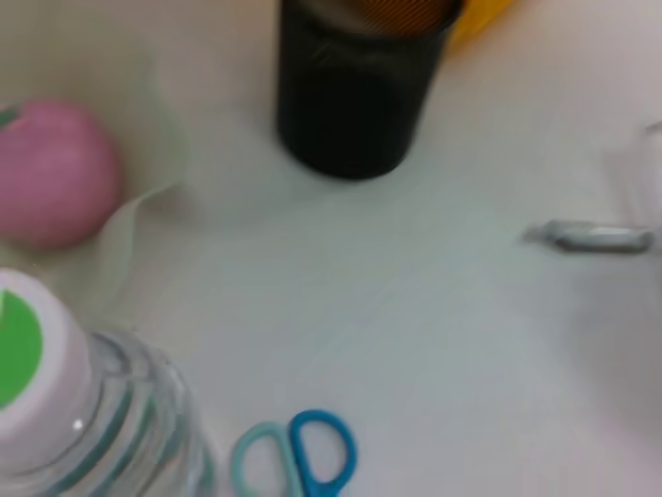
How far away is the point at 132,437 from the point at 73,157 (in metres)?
0.17

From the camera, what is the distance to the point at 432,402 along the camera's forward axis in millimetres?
289

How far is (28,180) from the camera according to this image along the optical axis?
26.0 cm

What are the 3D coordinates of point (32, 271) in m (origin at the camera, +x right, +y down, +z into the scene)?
(-0.136, 0.010, 0.297)

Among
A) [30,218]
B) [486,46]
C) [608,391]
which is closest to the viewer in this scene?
[30,218]

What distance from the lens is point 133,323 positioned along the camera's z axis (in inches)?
11.55

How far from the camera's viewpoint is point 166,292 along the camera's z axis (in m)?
0.30

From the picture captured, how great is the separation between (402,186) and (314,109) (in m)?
0.07

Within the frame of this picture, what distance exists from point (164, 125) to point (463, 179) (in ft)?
0.53

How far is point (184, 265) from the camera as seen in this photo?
1.014 ft

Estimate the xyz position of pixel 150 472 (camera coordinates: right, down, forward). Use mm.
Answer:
(-40, 51, 147)

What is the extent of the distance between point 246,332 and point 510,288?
134mm

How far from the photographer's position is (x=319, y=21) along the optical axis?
252mm

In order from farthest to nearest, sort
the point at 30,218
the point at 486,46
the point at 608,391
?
the point at 486,46 > the point at 608,391 > the point at 30,218

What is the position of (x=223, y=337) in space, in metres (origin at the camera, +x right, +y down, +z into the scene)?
(-0.047, 0.040, 0.294)

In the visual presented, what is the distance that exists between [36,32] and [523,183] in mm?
265

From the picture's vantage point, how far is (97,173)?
10.91 inches

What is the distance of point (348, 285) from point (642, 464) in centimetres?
15.5

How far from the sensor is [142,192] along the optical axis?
0.990ft

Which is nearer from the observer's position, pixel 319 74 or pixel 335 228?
pixel 319 74

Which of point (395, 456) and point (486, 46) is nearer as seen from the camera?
point (395, 456)

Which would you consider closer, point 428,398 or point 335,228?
point 428,398

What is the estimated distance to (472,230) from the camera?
13.18 inches
